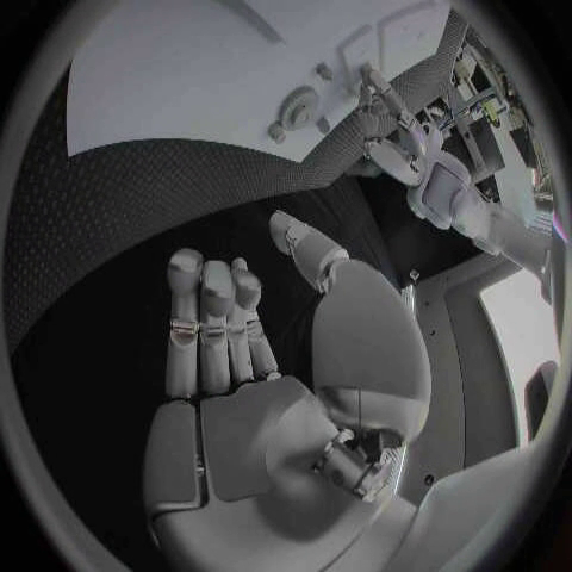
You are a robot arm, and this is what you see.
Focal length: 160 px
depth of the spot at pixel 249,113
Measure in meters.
It's 0.141 m away.
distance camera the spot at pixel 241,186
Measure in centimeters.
Maybe 27.6 cm.
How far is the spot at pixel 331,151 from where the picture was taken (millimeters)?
Estimated at 378 mm.
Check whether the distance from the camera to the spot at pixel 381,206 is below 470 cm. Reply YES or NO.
YES
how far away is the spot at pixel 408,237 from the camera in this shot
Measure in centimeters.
About 203.6 cm from the camera.
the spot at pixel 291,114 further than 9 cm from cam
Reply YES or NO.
YES
